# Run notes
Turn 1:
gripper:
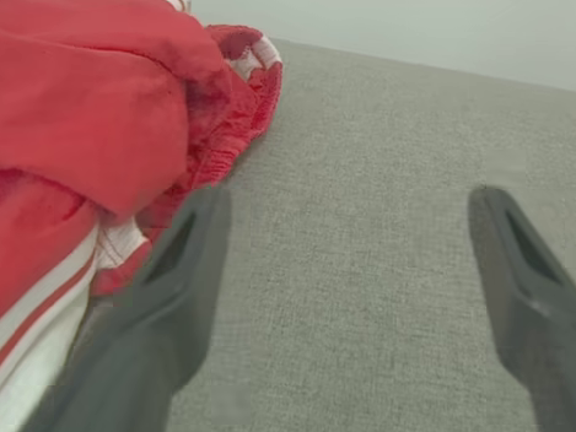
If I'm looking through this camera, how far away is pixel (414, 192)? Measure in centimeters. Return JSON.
{"answer_cm": 31.2}

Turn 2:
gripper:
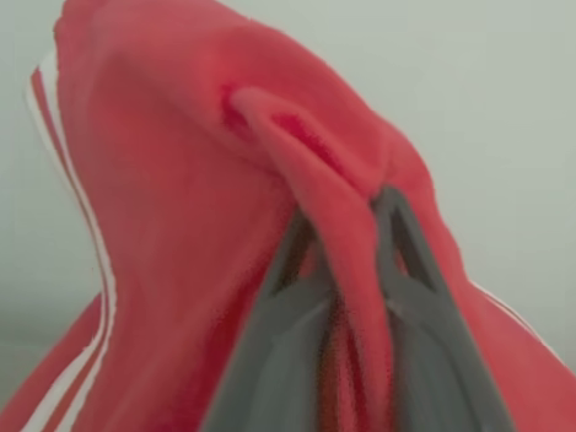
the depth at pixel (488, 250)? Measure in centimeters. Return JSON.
{"answer_cm": 74.6}

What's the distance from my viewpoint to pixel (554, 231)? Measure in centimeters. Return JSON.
{"answer_cm": 75.0}

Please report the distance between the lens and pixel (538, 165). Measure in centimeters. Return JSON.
{"answer_cm": 68.0}

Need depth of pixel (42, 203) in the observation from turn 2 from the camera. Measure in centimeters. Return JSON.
{"answer_cm": 59.8}

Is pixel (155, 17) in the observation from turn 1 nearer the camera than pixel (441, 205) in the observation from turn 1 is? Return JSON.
{"answer": true}

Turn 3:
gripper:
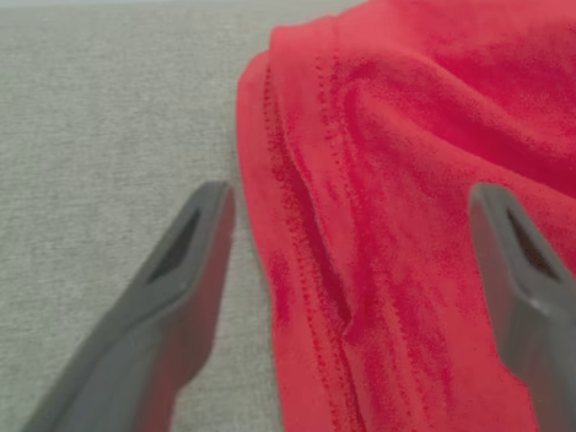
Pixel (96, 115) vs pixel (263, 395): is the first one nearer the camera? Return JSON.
{"answer": false}

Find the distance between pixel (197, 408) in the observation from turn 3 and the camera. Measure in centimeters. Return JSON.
{"answer_cm": 15.0}

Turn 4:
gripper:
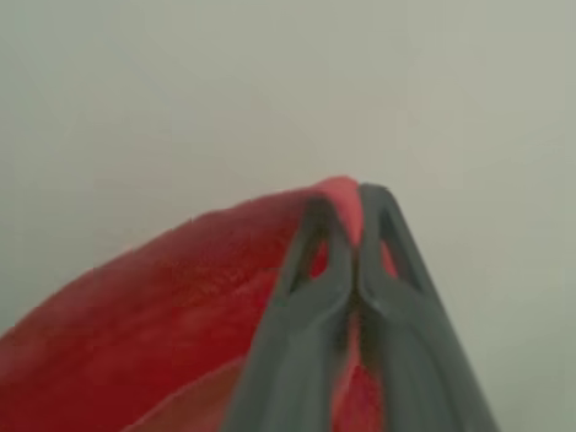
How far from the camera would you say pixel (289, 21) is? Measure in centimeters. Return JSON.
{"answer_cm": 34.7}

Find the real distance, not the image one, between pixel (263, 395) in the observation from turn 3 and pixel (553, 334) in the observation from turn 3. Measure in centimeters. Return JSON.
{"answer_cm": 9.3}

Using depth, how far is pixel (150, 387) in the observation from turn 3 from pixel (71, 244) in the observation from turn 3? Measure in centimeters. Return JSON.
{"answer_cm": 11.6}

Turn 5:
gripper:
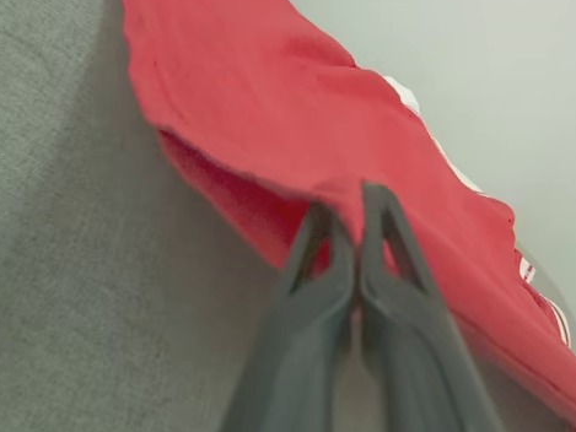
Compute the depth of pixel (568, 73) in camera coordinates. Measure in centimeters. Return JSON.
{"answer_cm": 67.0}

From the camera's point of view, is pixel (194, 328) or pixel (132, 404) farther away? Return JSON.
{"answer": "pixel (194, 328)"}

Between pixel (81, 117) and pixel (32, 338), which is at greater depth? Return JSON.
{"answer": "pixel (81, 117)"}

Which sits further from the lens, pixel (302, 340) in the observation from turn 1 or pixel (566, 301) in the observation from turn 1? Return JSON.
{"answer": "pixel (302, 340) in the observation from turn 1"}

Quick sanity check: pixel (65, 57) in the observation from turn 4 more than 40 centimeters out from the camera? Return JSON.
{"answer": false}

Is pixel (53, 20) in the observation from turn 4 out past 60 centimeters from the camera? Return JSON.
{"answer": false}

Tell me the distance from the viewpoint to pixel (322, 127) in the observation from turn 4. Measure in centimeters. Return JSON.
{"answer_cm": 39.2}

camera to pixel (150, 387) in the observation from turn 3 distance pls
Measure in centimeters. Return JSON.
{"answer_cm": 7.4}

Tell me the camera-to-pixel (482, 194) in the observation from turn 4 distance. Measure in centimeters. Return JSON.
{"answer_cm": 47.3}

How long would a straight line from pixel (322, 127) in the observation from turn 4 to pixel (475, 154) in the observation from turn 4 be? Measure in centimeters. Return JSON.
{"answer_cm": 13.5}

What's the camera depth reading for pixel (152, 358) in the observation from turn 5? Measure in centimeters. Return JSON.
{"answer_cm": 19.8}

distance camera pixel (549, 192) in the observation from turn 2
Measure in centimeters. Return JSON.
{"answer_cm": 70.9}

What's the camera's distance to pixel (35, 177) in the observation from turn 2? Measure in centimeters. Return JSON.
{"answer_cm": 58.1}

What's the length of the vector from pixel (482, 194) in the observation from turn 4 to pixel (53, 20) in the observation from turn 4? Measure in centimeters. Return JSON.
{"answer_cm": 33.4}

